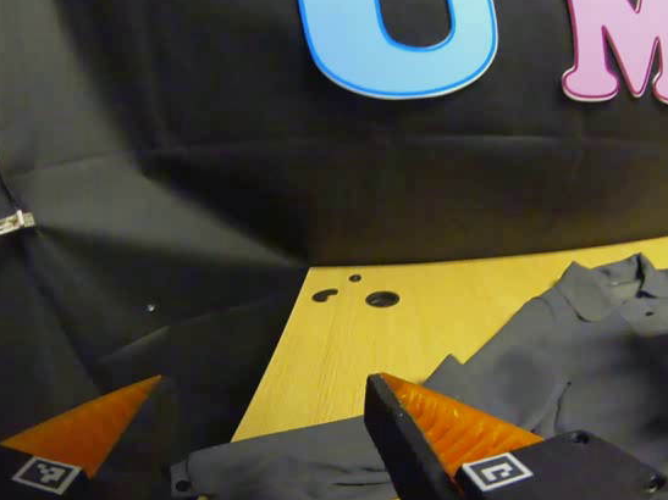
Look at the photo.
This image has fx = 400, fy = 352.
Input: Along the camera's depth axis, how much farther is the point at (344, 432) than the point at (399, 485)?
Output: Approx. 24.9 cm.
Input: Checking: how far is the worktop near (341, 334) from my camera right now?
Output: Approx. 54.2 cm.
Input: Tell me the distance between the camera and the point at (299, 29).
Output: Approx. 46.4 cm.
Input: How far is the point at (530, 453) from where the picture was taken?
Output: Approx. 7.9 cm.
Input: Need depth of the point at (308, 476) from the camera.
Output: Approx. 29.3 cm.
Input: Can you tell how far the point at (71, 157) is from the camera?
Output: Approx. 49.6 cm.
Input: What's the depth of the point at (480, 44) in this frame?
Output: Approx. 46.9 cm.
